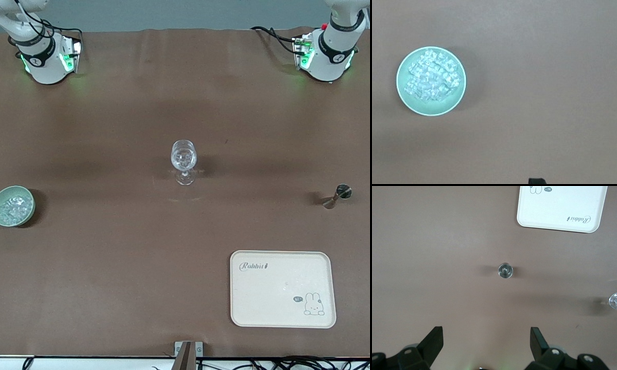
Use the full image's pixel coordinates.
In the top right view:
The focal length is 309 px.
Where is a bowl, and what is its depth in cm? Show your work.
Pixel: (401, 92)
Edges: (396, 81), (467, 81)
Span in pixels = 467 - 396 = 71 px
Physical span ~ 13.7 cm
Depth = focal length * physical span / span in pixels = 309 * 13.7 / 71 = 59.6 cm
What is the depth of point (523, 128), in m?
0.65
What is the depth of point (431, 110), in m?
0.61
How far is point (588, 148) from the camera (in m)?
0.66
